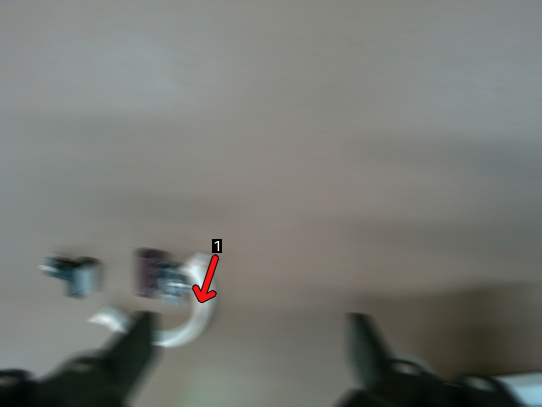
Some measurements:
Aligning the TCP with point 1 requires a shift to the left.
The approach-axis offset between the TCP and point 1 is 0.261 m.
